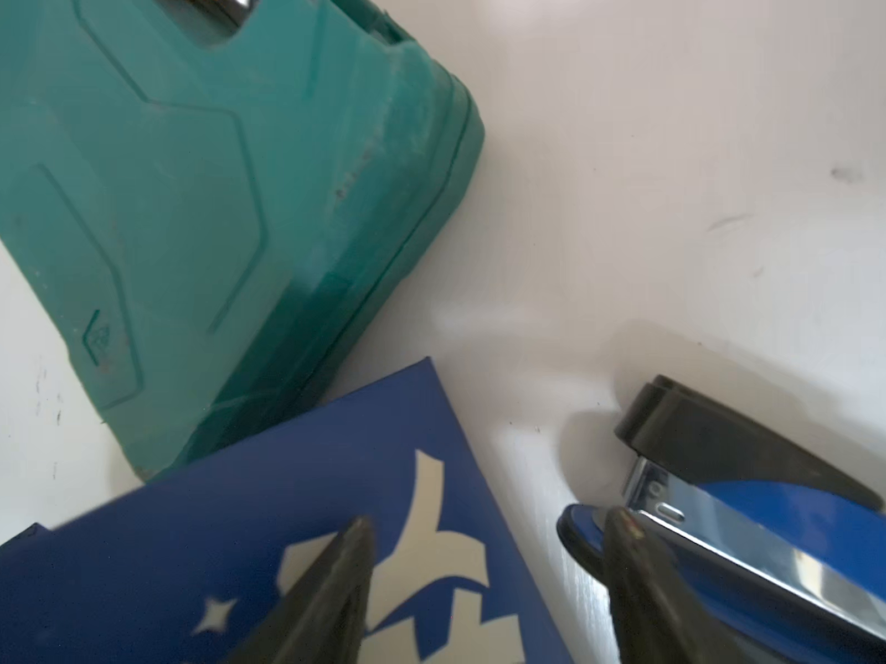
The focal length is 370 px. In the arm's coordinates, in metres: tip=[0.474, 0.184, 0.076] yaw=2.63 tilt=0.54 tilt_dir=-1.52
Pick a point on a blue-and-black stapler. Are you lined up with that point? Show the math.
Blue-and-black stapler: at (774, 529)
Going straight down, the gripper lands at: (526, 455)
Offset right in the picture ≈ 0.074 m
Offset up in the picture ≈ -0.002 m
Picture right, in the arm's axes = (cos(yaw), sin(yaw)) = (cos(2.63), sin(2.63)) = (-0.872, 0.490)
Picture up, in the arm's axes = (-sin(yaw), cos(yaw)) = (-0.490, -0.872)
Move = offset right × picture right + offset up × picture up = 0.074 × (-0.872, 0.490) + (-0.002) × (-0.490, -0.872) = (-0.064, 0.038) m
Target = tip + move = (0.474, 0.184) + (-0.064, 0.038) = (0.410, 0.222) m
Distance to move = √((-0.064)² + 0.038²) = 0.074 m
Lined up (within 0.02 m)? 0.074 ≥ 0.02, so no
